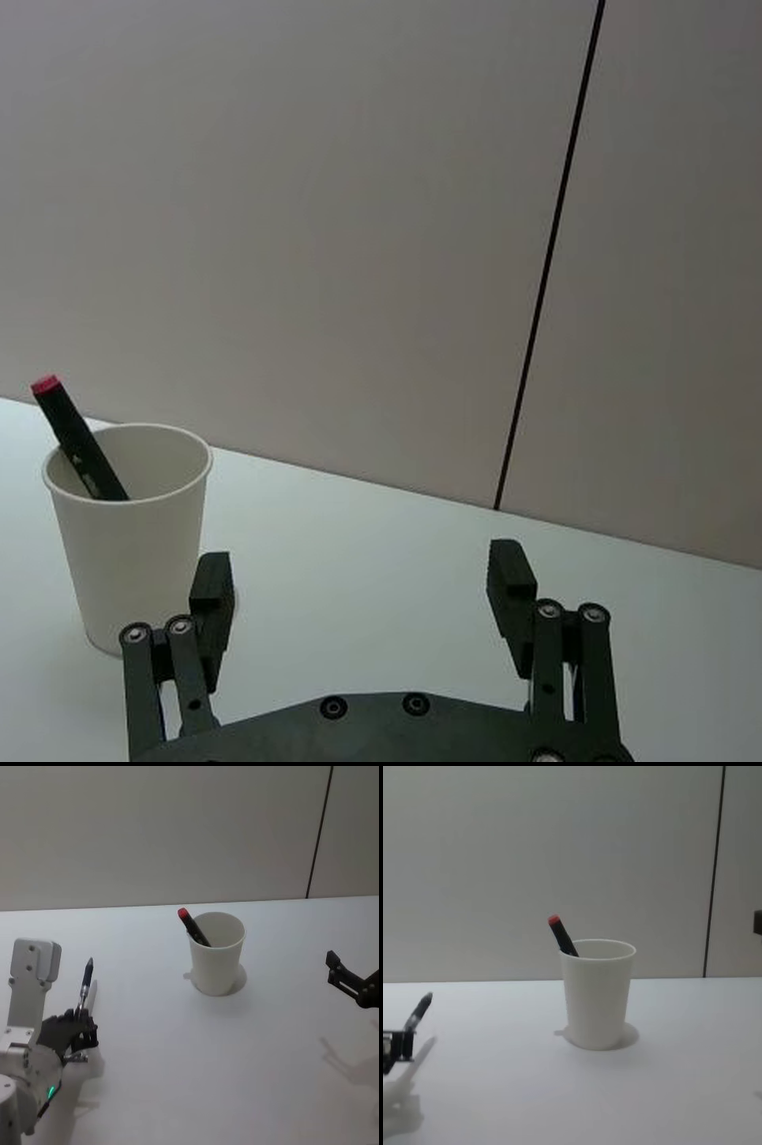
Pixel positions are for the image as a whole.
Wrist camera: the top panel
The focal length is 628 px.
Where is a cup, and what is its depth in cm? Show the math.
Location: (129, 540)
Edge pixels: (65, 554), (202, 517)
Size in pixels = sqrt((202 - 65)^2 + (554 - 517)^2) = 142 px
Physical size: about 7.2 cm
Distance from the camera = focal length * physical size / size in pixels = 628 * 7.2 / 142 = 31.8 cm
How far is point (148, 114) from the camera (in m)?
0.491
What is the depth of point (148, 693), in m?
0.124
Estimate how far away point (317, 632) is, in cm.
38.5
